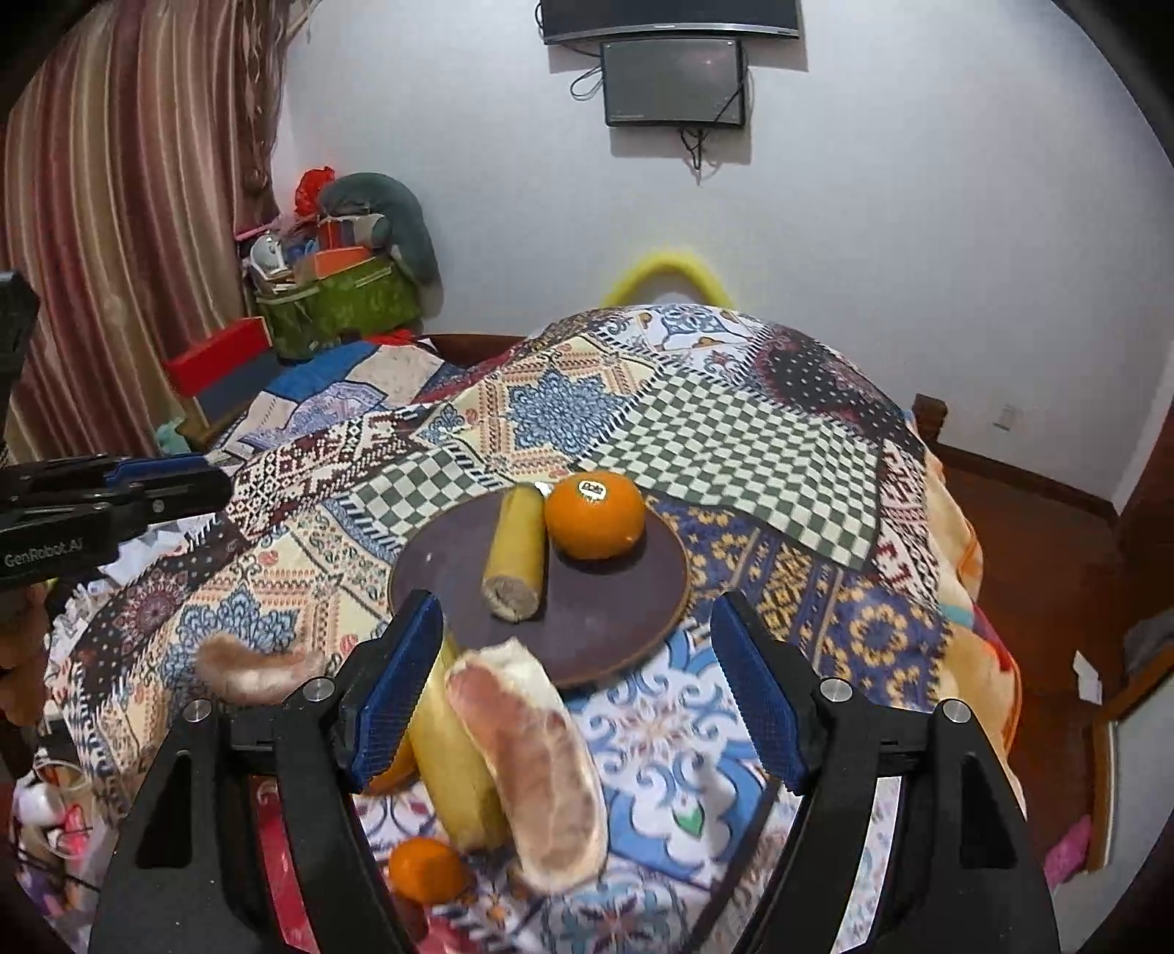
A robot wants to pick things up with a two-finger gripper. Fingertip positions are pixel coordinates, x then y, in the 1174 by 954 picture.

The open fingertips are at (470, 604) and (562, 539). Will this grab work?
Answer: No

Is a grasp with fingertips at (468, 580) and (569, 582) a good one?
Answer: Yes

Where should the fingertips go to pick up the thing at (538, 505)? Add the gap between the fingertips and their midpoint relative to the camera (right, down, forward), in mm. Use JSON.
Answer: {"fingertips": [[459, 574], [579, 565]], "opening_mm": 77, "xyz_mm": [-35, 54, 285]}

